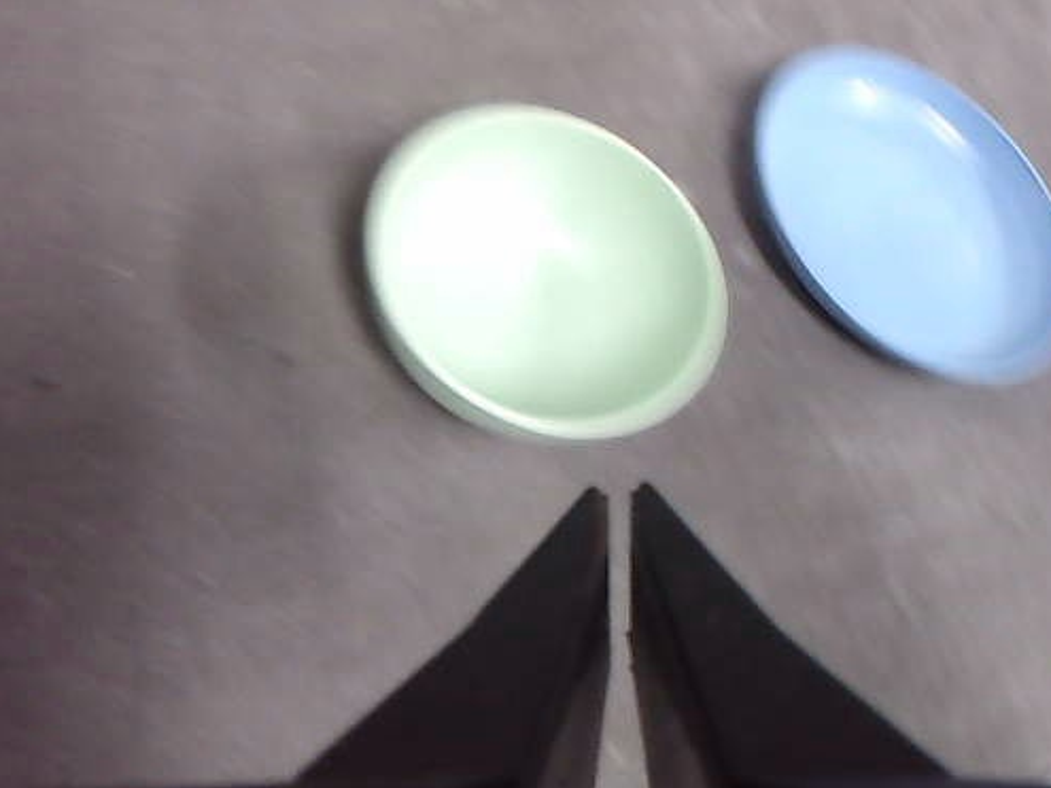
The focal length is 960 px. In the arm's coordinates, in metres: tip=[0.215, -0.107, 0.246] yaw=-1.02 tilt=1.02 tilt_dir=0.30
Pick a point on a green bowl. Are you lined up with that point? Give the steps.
Green bowl: pixel (544, 268)
Spot straight below the gripper: (349, 778)
Offset right in the image ~ 0.047 m
Offset up in the image ~ 0.189 m
Image right, in the arm's axes = (cos(yaw), sin(yaw)) = (cos(-1.02), sin(-1.02)) = (0.523, -0.852)
Image up, in the arm's axes = (-sin(yaw), cos(yaw)) = (0.852, 0.523)
Move = offset right * image right + offset up * image up = 0.047 * (0.523, -0.852) + 0.189 * (0.852, 0.523) = (0.186, 0.059) m
Goal = tip + move = (0.215, -0.107) + (0.186, 0.059) = (0.401, -0.048) m
Length of the move = sqrt(0.186**2 + 0.059**2) = 0.195 m
Lined up (within 0.02 m)? 0.195 >= 0.02, so no
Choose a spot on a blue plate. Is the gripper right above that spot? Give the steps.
Blue plate: pixel (918, 213)
Spot straight below the gripper: (349, 778)
Offset right in the image ~ 0.262 m
Offset up in the image ~ 0.291 m
Image right, in the arm's axes = (cos(yaw), sin(yaw)) = (cos(-1.02), sin(-1.02)) = (0.523, -0.852)
Image up, in the arm's axes = (-sin(yaw), cos(yaw)) = (0.852, 0.523)
Move = offset right * image right + offset up * image up = 0.262 * (0.523, -0.852) + 0.291 * (0.852, 0.523) = (0.385, -0.071) m
Goal = tip + move = (0.215, -0.107) + (0.385, -0.071) = (0.600, -0.178) m
Length of the move = sqrt(0.385**2 + (-0.071)**2) = 0.391 m
Lined up (within 0.02 m)? 0.391 >= 0.02, so no
